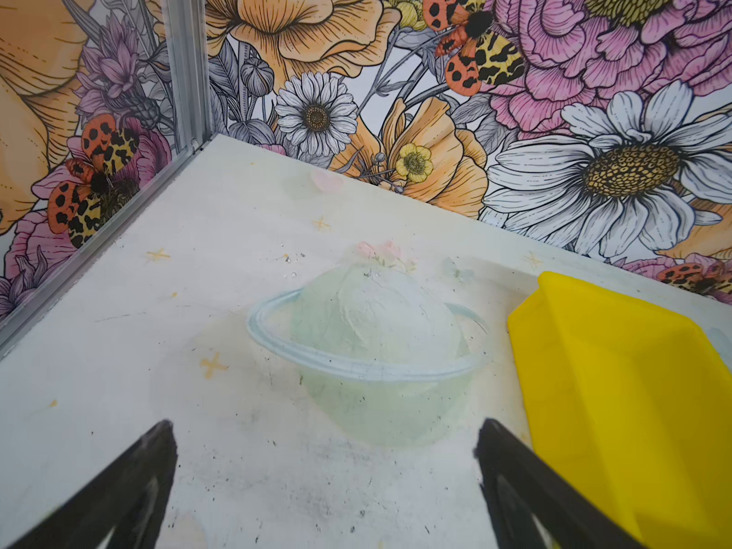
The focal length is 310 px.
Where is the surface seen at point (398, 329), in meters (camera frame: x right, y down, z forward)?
(0.033, 0.056, 0.346)

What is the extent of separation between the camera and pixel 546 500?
0.245ft

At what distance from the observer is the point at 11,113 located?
0.716ft

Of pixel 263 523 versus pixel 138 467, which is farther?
pixel 263 523

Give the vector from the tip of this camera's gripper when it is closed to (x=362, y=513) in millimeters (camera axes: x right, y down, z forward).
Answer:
(8, 118, 141)

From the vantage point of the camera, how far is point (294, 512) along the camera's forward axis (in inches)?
8.70

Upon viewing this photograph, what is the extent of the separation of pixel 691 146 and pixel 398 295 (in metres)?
0.424

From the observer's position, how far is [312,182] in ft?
1.514

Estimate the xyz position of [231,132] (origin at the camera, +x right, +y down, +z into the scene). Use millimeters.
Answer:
(-231, -227, 498)

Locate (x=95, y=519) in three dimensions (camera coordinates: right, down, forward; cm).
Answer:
(-5.4, 4.6, 5.7)

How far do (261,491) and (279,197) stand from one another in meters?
0.321

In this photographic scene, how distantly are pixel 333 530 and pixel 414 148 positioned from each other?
17.79 inches

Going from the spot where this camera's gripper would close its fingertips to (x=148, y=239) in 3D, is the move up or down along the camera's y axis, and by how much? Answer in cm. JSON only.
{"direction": "up", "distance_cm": 8.4}

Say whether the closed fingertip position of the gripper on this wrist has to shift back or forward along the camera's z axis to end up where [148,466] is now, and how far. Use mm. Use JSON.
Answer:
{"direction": "back", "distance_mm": 21}

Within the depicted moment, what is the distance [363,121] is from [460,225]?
0.214 meters

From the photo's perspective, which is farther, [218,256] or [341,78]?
[341,78]

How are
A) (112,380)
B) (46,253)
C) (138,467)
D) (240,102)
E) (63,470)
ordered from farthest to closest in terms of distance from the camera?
(240,102), (46,253), (112,380), (63,470), (138,467)

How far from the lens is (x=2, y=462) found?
0.180 metres

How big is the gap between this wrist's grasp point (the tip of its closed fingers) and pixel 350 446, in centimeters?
18.6

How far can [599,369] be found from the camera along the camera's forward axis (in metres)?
0.392

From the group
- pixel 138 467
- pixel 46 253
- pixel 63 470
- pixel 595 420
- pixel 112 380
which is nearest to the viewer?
pixel 138 467

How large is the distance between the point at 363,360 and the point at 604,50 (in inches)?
16.95

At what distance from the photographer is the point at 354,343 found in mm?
318

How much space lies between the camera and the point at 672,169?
0.468 meters

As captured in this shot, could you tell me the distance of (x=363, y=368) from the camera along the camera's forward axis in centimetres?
30.6

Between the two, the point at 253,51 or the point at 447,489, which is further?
the point at 253,51

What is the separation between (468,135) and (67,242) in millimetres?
531
